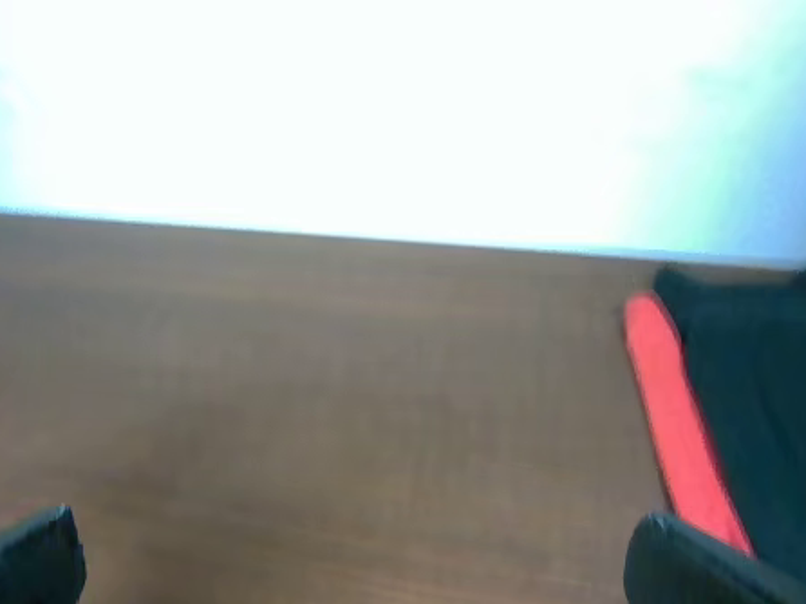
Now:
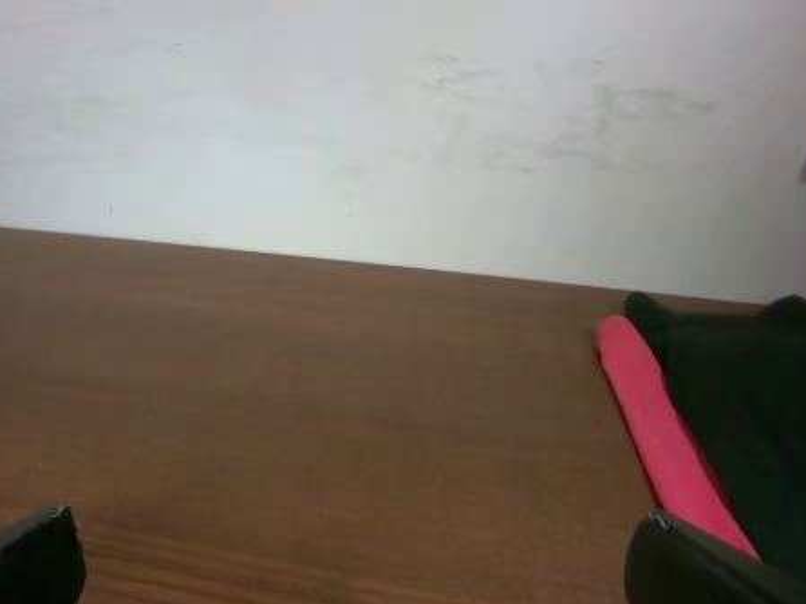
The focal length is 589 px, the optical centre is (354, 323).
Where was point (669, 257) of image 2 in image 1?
[700, 229]
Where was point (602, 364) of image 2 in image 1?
[626, 343]
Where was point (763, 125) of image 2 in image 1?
[799, 101]
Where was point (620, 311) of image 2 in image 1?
[650, 287]
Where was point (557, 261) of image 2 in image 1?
[590, 235]
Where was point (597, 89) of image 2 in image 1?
[630, 73]
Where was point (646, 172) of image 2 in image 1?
[678, 150]
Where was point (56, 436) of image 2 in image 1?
[156, 428]
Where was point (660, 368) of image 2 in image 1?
[680, 347]
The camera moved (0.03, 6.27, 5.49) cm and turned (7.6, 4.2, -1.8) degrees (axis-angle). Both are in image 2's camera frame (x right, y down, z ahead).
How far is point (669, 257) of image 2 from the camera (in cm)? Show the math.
Match in image 1: (700, 229)
Lens distortion: small
With the camera's turn undone = (700, 229) rotated by (-7.6, -4.2, 1.8) degrees = (642, 320)
Shift in y = 320 - 257 = 63 px
Pixels from centre = 320 - 323 = -3 px
Depth = (focal length * move down - pixels from centre * move ahead) / shift = (589 * 6.27 - (-3) * 5.49) / 63 = (3693.03 - (-16.47)) / 63 = 3709.5 / 63 = 58.9 cm
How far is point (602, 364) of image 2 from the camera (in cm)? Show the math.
Match in image 1: (626, 343)
Lens distortion: small
With the camera's turn undone = (626, 343) rotated by (-7.6, -4.2, 1.8) degrees = (577, 428)
Shift in y = 428 - 364 = 64 px
Pixels from centre = 428 - 323 = 105 px
Depth = (focal length * move down - pixels from centre * move ahead) / shift = (589 * 6.27 - 105 * 5.49) / 64 = (3693.03 - 576.45) / 64 = 3116.58 / 64 = 48.7 cm
